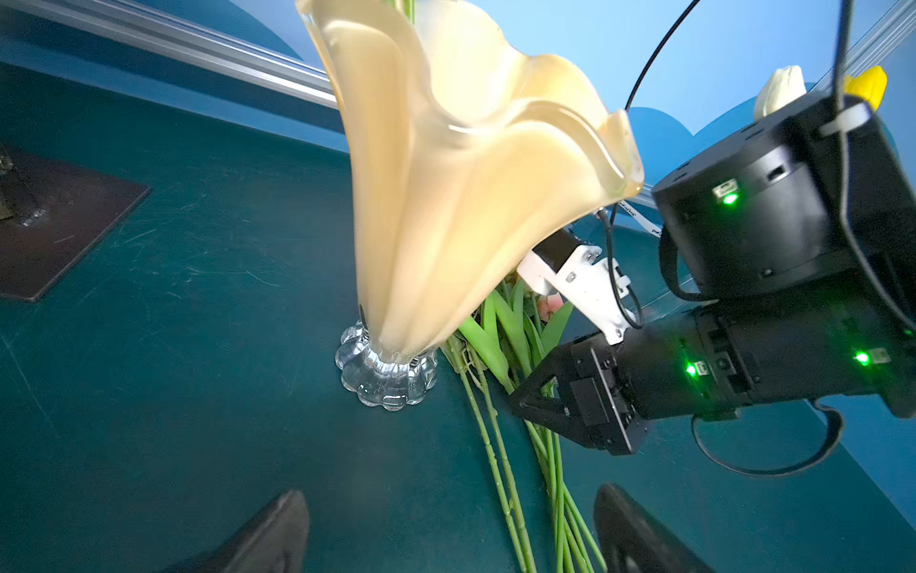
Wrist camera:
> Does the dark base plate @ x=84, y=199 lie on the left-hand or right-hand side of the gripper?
left
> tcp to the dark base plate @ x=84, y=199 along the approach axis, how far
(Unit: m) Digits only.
0.211
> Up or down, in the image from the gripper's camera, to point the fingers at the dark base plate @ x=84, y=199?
up
